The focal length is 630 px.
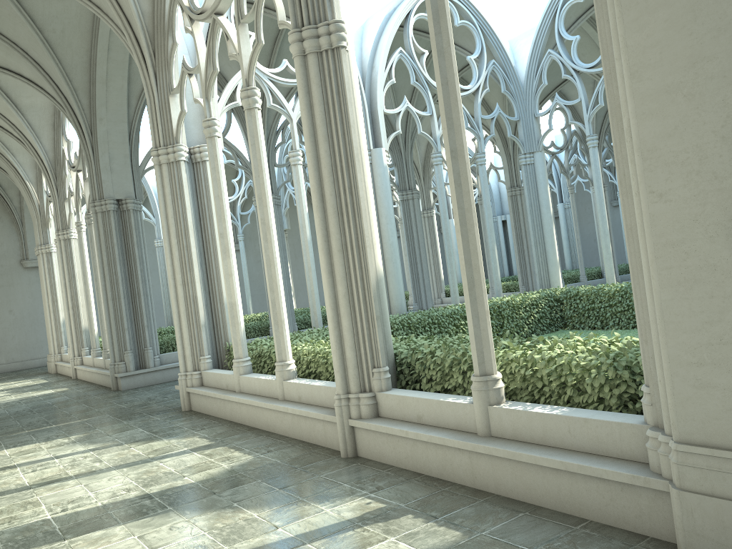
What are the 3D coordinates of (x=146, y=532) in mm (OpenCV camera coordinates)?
(-1599, 1886, 4627)

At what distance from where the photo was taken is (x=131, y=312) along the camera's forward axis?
13763 millimetres

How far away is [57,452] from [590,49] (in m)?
15.9

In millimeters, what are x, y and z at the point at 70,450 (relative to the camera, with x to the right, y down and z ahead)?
(-3679, 2193, 7890)

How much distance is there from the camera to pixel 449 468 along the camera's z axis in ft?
16.0

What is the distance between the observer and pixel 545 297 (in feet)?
42.8

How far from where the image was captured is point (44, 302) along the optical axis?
2030 cm

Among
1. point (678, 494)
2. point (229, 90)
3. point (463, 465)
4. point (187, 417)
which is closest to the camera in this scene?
point (678, 494)

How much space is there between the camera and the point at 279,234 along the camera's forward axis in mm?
15837

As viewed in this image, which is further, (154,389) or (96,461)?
(154,389)

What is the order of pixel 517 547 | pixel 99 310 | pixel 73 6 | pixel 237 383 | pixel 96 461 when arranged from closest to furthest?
pixel 517 547 < pixel 96 461 < pixel 237 383 < pixel 73 6 < pixel 99 310

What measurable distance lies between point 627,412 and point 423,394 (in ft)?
5.79

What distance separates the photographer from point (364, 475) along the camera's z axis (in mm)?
5337

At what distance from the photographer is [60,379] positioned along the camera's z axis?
17778mm

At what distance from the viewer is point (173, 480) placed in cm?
592

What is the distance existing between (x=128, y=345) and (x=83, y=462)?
6.60 m

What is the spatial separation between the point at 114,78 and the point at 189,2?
17.7 ft

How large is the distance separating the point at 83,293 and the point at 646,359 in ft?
55.1

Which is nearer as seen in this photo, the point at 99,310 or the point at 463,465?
the point at 463,465

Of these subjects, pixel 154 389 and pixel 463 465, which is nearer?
pixel 463 465

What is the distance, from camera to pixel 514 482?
434 cm

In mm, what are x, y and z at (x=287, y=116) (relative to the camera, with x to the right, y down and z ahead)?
(-1386, -2778, 11122)

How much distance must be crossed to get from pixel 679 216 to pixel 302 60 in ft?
13.1
